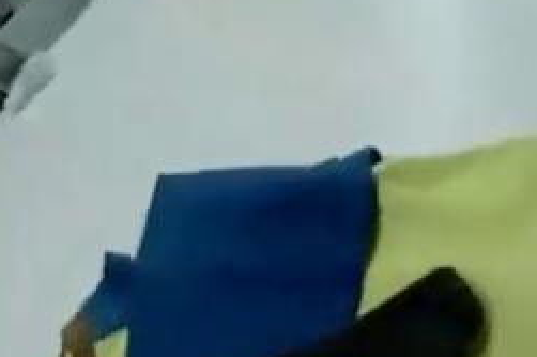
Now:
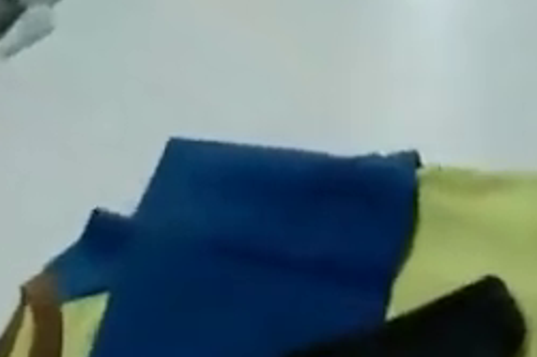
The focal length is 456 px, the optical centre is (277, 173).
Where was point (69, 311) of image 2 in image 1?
[100, 348]
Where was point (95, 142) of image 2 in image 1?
[103, 185]
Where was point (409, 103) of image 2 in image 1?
[371, 92]
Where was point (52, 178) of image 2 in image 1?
[72, 228]
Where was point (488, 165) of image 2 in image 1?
[449, 144]
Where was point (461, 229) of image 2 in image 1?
[421, 219]
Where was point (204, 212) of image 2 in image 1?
[194, 242]
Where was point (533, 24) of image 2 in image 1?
out of view
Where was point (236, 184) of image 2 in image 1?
[218, 210]
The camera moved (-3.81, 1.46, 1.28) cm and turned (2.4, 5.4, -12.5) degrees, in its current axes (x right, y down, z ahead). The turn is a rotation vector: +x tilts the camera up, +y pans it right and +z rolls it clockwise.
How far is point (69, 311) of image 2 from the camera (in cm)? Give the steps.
In image 1: (100, 348)
Lens distortion: too large to triangulate
Estimated depth ≈ 19.9 cm
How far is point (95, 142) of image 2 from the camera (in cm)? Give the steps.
In image 1: (103, 185)
Lens distortion: too large to triangulate
Estimated depth ≈ 34.1 cm
